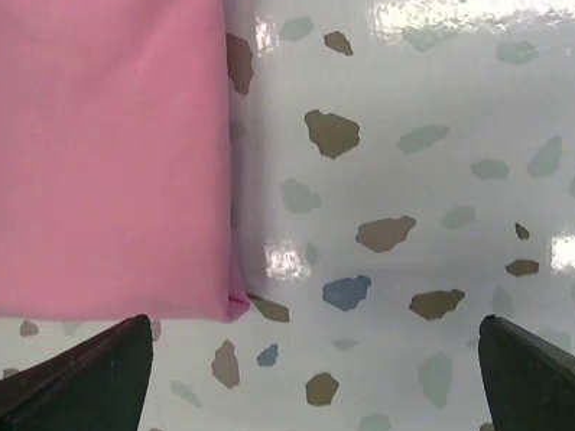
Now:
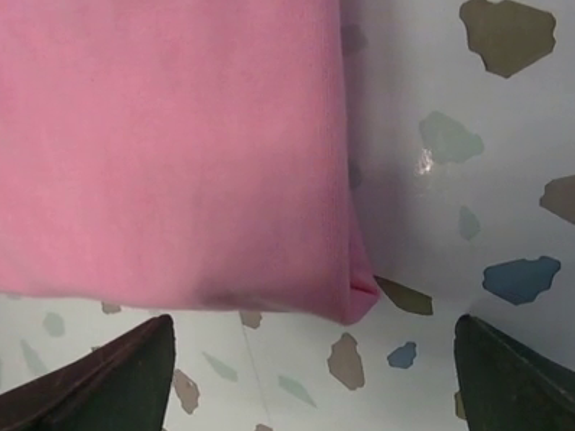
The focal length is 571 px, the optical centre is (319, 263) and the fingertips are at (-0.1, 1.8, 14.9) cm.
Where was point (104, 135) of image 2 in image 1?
[52, 185]
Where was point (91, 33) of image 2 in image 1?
[52, 112]
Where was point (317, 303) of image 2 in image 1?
[207, 309]
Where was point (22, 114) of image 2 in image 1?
out of view
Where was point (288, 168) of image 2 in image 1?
[190, 211]
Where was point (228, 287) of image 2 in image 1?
[141, 300]
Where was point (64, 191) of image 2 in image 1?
[8, 228]
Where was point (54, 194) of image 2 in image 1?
out of view
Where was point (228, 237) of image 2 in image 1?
[143, 262]
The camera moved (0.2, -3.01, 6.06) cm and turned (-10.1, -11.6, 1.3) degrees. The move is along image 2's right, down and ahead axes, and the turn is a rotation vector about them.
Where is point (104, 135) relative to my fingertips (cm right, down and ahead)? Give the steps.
Same point in image 1: (52, 185)
Lens distortion: small
Corrected for the turn = (52, 185) rotated by (10.1, 11.6, -1.3) degrees = (173, 93)
Disparity in x = 173 - 104 = 69 px
Pixels from centre = 173 - 319 = -146 px
Depth = (focal length * move right - pixels from centre * move ahead) / disparity = (571 * 0.2 - (-146) * 6.06) / 69 = (114.2 - (-884.76)) / 69 = 998.96 / 69 = 14.5 cm
Right of the camera = (x - centre x) * depth / focal length = (104 - 319) * 14.5 / 571 = -5.5 cm
Down from the camera = (y - centre y) * depth / focal length = (135 - 263) * 14.5 / 571 = -3.3 cm
From the fingertips = (right, down, depth) - fingertips = (-5.5, -3.3, 14.5) - (-0.1, 1.8, 14.9) = (-5.4, -5.1, -0.4) cm
Between the fingers? no
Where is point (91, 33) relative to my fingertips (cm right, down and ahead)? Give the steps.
Same point in image 1: (52, 112)
Lens distortion: small
Corrected for the turn = (52, 112) rotated by (10.1, 11.6, -1.3) degrees = (167, 18)
Disparity in x = 167 - 91 = 76 px
Pixels from centre = 167 - 319 = -152 px
Depth = (focal length * move right - pixels from centre * move ahead) / disparity = (571 * 0.2 - (-152) * 6.06) / 76 = (114.2 - (-921.12)) / 76 = 1035.32 / 76 = 13.6 cm
Right of the camera = (x - centre x) * depth / focal length = (91 - 319) * 13.6 / 571 = -5.4 cm
Down from the camera = (y - centre y) * depth / focal length = (33 - 263) * 13.6 / 571 = -5.5 cm
From the fingertips = (right, down, depth) - fingertips = (-5.4, -5.5, 13.6) - (-0.1, 1.8, 14.9) = (-5.3, -7.3, -1.3) cm
Between the fingers? no
